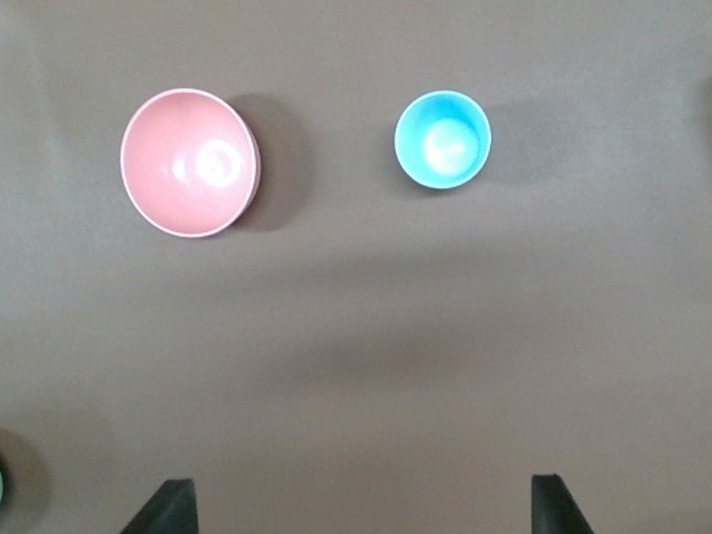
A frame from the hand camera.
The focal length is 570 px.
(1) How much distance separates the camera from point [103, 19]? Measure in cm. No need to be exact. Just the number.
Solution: 60
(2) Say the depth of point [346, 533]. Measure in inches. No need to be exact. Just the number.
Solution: 24
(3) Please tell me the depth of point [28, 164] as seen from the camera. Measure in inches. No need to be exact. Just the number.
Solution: 25
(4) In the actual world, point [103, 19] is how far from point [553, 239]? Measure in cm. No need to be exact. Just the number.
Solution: 50
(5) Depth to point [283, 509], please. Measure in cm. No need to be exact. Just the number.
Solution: 62
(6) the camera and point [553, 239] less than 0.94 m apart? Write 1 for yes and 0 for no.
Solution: 1
